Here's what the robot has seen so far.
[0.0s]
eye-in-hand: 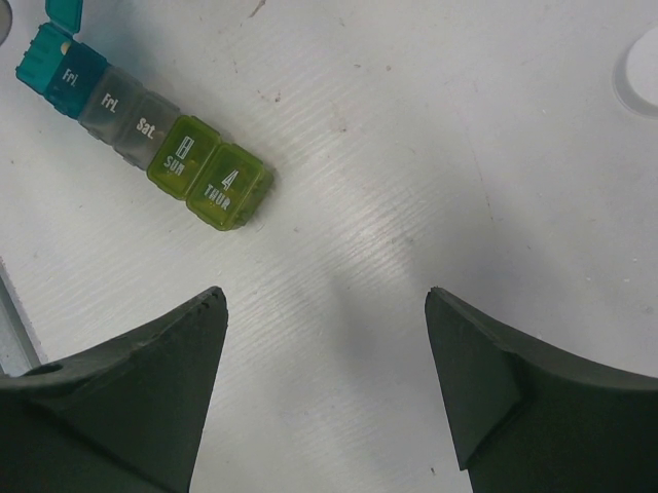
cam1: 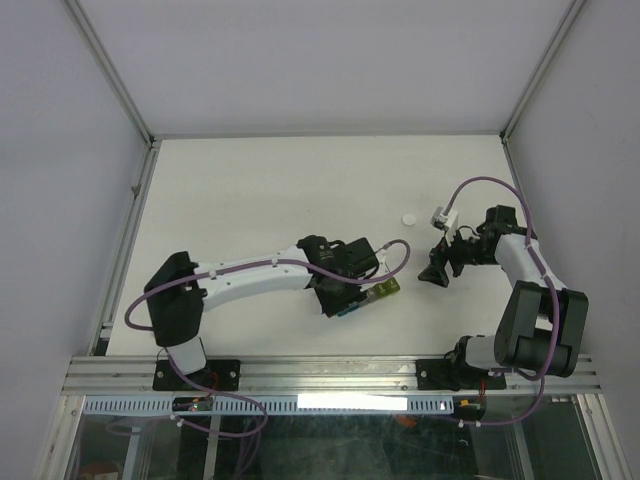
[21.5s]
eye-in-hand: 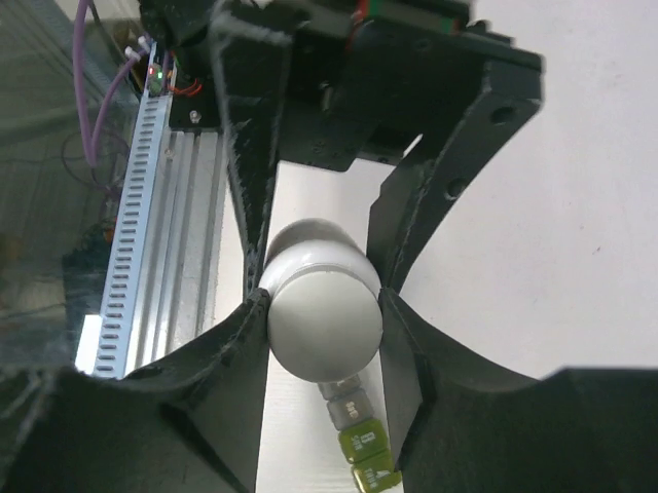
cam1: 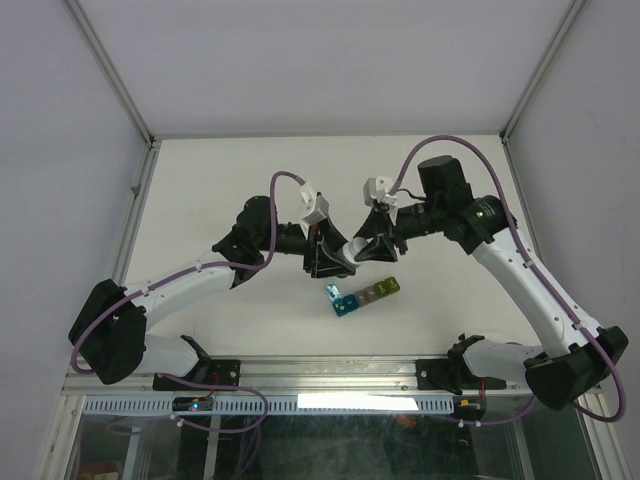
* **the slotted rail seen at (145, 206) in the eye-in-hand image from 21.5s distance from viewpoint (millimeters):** 467
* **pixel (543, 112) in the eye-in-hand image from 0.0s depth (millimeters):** 193
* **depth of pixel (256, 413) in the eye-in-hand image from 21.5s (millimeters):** 115
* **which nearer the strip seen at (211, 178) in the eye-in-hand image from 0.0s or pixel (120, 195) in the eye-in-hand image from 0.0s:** strip seen at (211, 178) in the eye-in-hand image from 0.0s
